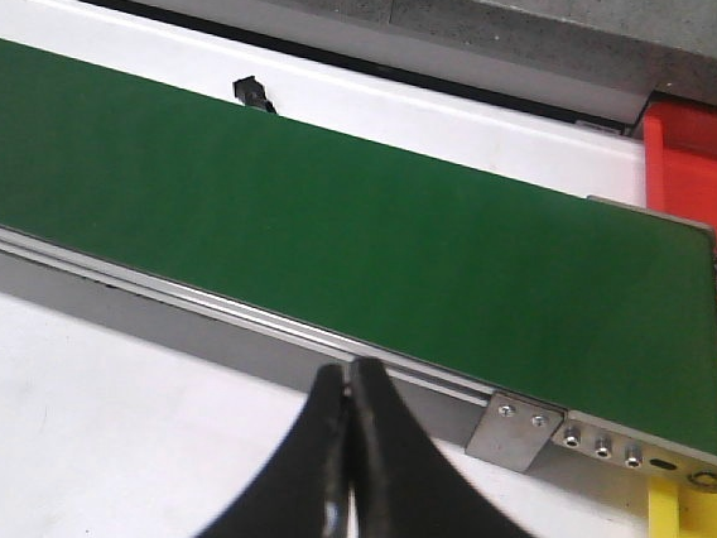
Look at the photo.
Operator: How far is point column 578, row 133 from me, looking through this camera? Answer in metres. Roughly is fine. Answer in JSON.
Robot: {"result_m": 0.54}
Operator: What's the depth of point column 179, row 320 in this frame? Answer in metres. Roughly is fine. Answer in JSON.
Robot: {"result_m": 0.36}
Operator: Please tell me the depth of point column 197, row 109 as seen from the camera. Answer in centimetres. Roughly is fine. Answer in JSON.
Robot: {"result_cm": 40}
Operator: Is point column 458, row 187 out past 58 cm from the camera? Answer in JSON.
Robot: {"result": false}
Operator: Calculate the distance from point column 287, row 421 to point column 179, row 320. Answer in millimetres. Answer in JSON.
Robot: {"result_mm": 84}
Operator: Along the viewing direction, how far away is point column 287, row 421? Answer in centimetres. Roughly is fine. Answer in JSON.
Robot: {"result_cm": 35}
